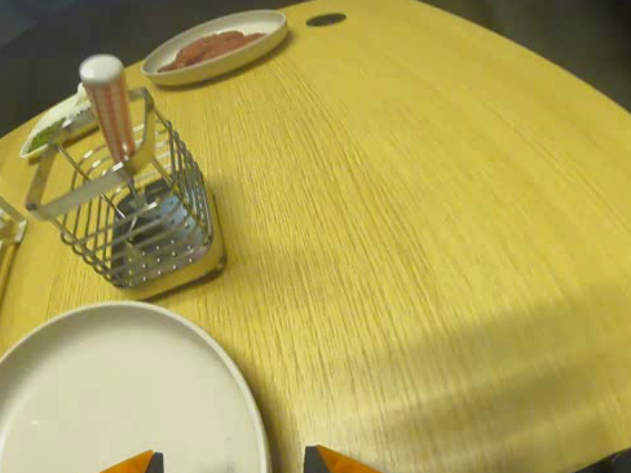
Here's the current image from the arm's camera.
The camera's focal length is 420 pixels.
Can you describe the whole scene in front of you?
I see a wooden table with an empty pale plate close to me and a metal wire basket behind it, with an upright handle sticking up from the basket. Farther back are a dish of something reddish and another dish with something green on it. The tips of my orange and dark gripper show at the bottom edge.
Looking at this photo, is the table at (x=494, y=237) farther from the camera than the small dish at (x=216, y=47)? Write 1 for yes and 0 for no.
0
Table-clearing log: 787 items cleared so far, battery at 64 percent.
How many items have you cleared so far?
I have cleared 787 items so far.
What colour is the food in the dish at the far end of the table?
It is a reddish pink.
the spot at (x=111, y=114) vs the spot at pixel (x=339, y=323), which is further away
The spot at pixel (x=339, y=323).
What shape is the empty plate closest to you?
Round
